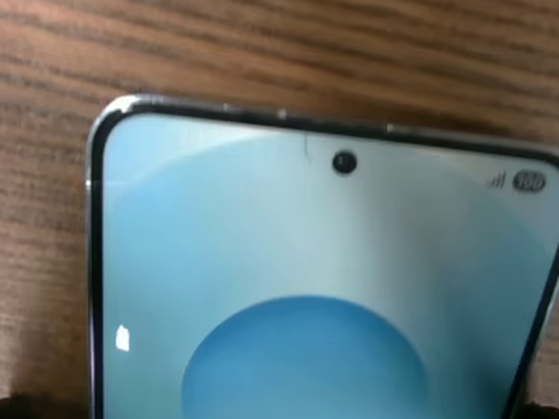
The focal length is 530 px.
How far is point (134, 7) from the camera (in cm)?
7.4
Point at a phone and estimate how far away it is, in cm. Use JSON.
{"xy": [327, 256], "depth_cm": 8.2}
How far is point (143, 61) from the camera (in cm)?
7.6
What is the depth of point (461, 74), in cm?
7.8
